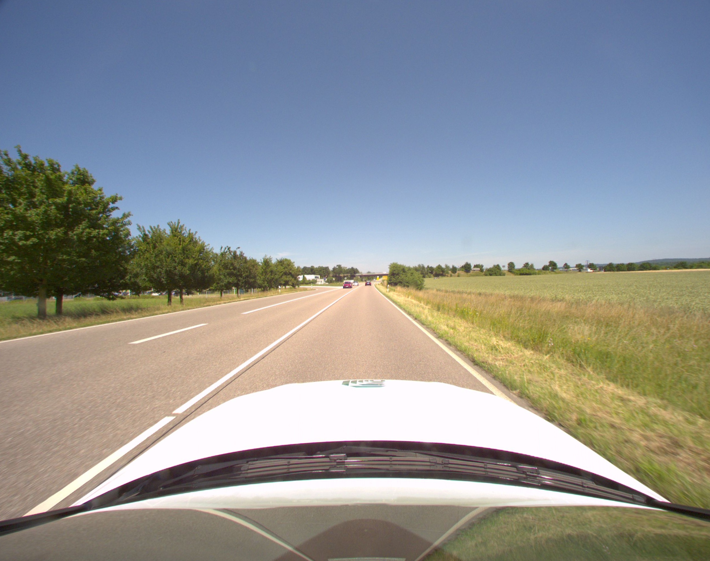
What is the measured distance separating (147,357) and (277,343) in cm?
255

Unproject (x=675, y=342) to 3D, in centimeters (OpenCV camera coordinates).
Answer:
(760, 151, 639)

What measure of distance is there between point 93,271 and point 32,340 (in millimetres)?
8667

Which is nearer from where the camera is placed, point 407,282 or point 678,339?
point 678,339

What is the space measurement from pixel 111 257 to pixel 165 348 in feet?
36.5

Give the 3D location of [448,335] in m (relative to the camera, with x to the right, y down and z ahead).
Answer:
(2.29, 1.44, 6.85)

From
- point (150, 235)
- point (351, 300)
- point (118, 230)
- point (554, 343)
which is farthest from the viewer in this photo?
point (150, 235)

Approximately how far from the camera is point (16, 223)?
10704 millimetres

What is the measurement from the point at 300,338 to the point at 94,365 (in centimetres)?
397

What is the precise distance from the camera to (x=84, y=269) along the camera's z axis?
13874mm

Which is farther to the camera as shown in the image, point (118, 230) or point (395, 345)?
point (118, 230)

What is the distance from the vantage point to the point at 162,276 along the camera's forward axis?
20.3 meters

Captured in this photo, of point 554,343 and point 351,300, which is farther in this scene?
point 351,300

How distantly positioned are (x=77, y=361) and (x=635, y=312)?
690 inches

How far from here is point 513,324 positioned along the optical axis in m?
7.89

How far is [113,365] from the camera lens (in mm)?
4880

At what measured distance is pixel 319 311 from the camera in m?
13.3

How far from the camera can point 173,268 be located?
2111 centimetres

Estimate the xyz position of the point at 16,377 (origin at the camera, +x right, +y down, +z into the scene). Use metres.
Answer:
(-5.65, 1.60, 4.37)

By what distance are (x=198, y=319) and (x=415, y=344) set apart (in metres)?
9.22

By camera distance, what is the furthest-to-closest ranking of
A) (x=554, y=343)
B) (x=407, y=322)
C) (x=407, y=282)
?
(x=407, y=282)
(x=407, y=322)
(x=554, y=343)

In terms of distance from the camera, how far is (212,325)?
9.30 m

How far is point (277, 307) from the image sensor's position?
52.5ft
